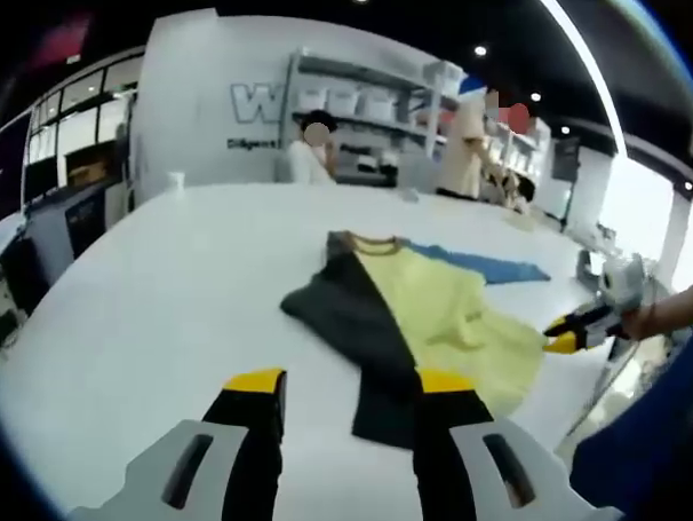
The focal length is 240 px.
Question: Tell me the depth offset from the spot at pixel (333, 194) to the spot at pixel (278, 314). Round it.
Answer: About -68 cm.

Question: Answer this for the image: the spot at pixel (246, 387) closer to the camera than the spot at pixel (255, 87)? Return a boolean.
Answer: True

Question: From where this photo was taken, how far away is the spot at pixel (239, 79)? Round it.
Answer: About 189 cm.

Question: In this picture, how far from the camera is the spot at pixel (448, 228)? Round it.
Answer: About 75 cm.

